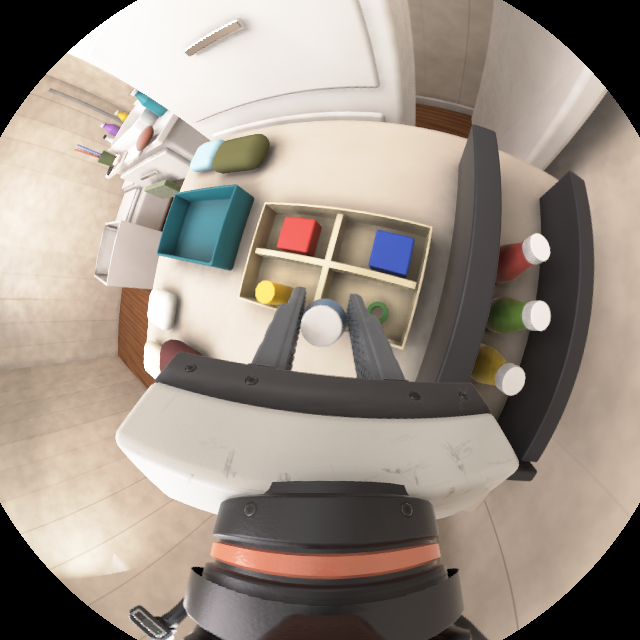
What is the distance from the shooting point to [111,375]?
1661mm

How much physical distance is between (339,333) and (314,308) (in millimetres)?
22

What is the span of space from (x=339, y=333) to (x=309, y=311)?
2.3 centimetres

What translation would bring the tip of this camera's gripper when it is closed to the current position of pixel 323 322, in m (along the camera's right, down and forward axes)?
(-0.004, 0.018, -0.072)

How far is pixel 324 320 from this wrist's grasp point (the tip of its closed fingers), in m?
0.07

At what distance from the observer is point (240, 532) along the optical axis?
27 millimetres

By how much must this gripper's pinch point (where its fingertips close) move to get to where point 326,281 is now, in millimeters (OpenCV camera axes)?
(1, -29, 51)

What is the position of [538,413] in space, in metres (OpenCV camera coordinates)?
(0.227, 0.097, 0.135)

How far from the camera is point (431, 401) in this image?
0.07 meters

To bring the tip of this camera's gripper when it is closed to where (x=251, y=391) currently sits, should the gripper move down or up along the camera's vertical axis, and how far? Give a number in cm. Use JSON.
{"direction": "down", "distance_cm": 4.0}

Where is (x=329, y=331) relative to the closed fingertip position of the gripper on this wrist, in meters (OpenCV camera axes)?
(0.000, 0.024, -0.072)

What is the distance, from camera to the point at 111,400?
1.34 metres

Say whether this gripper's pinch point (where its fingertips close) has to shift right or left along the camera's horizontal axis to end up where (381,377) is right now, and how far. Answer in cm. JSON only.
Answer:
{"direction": "right", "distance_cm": 2.2}

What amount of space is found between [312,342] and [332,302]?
6.3 cm

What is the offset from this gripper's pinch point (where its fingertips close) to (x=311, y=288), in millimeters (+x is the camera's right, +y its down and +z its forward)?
(-17, -24, 79)

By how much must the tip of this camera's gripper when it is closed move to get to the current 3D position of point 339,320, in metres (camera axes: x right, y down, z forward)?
(0.006, 0.017, -0.073)

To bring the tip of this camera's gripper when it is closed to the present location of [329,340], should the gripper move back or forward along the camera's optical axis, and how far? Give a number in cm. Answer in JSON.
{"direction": "back", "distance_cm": 7.2}

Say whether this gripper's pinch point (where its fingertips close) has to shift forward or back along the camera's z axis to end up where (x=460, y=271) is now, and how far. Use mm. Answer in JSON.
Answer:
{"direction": "back", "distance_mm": 37}

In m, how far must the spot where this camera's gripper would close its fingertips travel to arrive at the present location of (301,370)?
0.13

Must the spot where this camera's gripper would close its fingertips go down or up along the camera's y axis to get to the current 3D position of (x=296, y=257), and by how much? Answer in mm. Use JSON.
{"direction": "up", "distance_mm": 60}
